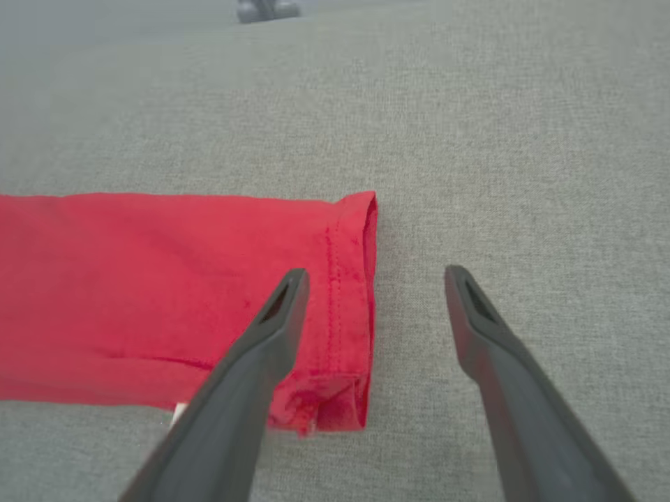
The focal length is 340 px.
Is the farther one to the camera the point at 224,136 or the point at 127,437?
the point at 224,136

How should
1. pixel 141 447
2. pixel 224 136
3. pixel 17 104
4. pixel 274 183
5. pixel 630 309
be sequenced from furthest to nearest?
pixel 17 104
pixel 224 136
pixel 274 183
pixel 141 447
pixel 630 309

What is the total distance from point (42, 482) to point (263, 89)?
270mm

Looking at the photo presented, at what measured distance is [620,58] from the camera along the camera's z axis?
211 millimetres

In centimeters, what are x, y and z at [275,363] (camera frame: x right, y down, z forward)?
(-1.4, 2.7, 8.3)

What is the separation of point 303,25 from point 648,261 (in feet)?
0.99

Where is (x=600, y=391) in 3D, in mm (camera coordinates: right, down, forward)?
(115, 61, 138)

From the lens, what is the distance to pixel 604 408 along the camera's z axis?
0.444 feet

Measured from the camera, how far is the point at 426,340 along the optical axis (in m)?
0.16

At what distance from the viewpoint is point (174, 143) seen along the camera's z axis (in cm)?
25.2

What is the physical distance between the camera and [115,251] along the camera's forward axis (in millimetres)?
194

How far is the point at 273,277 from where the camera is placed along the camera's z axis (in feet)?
0.52

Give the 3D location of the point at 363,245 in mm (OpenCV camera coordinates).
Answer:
(13, -2, 152)

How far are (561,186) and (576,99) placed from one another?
70 mm

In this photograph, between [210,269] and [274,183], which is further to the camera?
[274,183]

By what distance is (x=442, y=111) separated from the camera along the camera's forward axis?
0.22 m

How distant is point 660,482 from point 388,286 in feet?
0.45

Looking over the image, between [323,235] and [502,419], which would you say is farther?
[323,235]

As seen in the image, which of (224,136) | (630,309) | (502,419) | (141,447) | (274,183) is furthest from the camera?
(224,136)

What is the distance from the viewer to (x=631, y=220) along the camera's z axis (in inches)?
6.46

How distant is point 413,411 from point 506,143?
157 millimetres

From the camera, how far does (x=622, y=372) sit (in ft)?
0.46

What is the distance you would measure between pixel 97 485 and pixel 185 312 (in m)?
0.10
